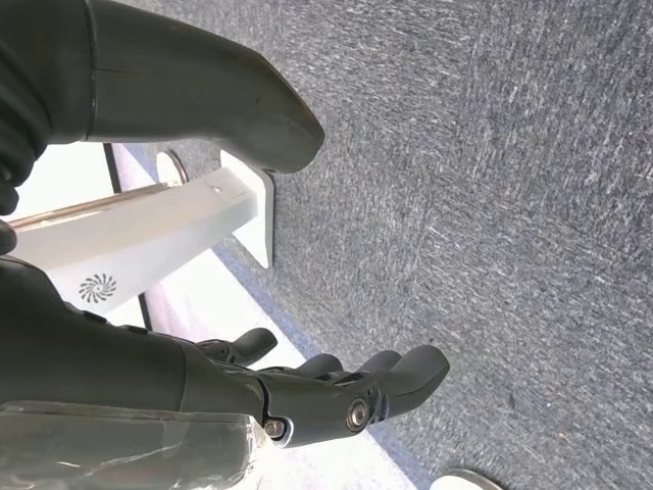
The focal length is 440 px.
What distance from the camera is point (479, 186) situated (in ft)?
2.096

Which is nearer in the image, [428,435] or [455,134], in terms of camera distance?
[455,134]

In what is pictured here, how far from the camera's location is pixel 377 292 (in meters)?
0.913

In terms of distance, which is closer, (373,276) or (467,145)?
(467,145)

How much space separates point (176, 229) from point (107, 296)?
22.2 cm

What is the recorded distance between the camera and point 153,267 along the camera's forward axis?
3.437ft

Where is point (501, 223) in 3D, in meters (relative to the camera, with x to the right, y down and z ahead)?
(0.249, -0.031, 0.629)

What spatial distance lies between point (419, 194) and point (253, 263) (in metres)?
0.748

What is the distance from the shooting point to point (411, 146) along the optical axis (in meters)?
0.713

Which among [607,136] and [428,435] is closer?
[607,136]

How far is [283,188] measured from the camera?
107.1 cm

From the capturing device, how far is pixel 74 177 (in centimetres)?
236.6

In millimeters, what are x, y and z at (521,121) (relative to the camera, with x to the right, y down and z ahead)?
(246, -155, 558)

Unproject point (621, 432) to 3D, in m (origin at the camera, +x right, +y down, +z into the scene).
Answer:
(0.399, 0.253, 0.590)

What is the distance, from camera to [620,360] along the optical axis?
0.559 m

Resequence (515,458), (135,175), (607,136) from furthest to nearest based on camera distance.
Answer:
(135,175) > (515,458) > (607,136)

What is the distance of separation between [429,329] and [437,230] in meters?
0.207

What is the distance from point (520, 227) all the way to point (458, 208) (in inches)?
4.00

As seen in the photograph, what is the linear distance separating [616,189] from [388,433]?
795 millimetres

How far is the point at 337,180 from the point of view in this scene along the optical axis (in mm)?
895

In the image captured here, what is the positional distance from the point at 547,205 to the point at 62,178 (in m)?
2.469

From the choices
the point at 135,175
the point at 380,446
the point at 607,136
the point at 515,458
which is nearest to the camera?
the point at 607,136

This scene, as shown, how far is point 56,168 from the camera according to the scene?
2.290 meters
